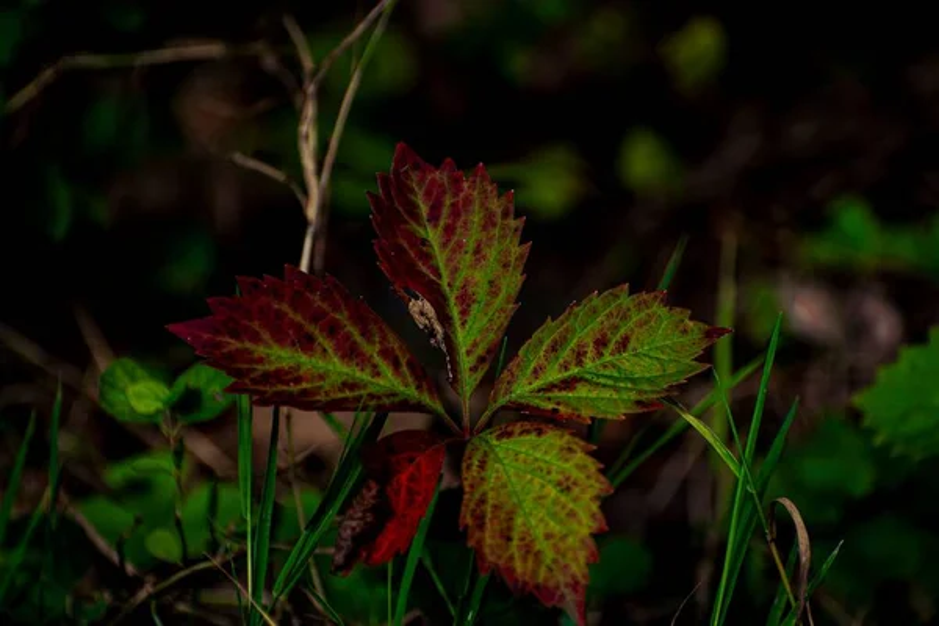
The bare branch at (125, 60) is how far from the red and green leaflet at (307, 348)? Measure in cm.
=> Approx. 25.9 centimeters.
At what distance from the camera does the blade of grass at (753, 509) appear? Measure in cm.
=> Approx. 35.6 centimeters.
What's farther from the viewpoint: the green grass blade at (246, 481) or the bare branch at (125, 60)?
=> The bare branch.
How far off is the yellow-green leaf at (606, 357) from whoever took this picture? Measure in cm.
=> Approx. 34.2 centimeters.
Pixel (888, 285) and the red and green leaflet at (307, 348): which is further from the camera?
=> Pixel (888, 285).
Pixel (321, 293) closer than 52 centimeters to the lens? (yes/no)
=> Yes.
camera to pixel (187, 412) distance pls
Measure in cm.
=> Approx. 38.4 centimeters.
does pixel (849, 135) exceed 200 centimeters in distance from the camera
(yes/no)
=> No.
